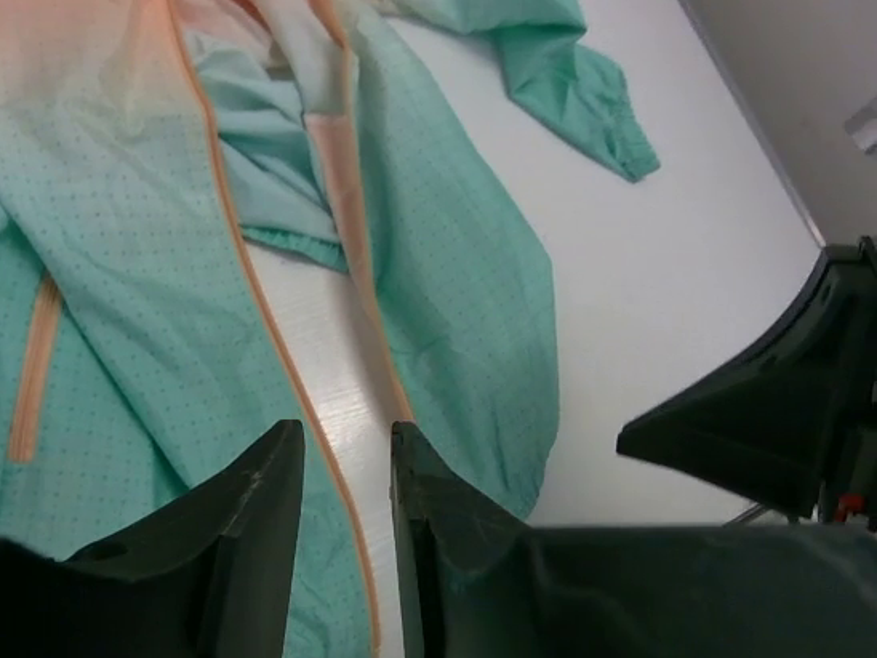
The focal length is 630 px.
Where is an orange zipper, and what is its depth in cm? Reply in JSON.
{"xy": [47, 314], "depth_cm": 30.3}
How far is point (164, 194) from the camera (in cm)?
33.5
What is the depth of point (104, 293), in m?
0.301
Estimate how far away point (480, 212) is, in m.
0.389
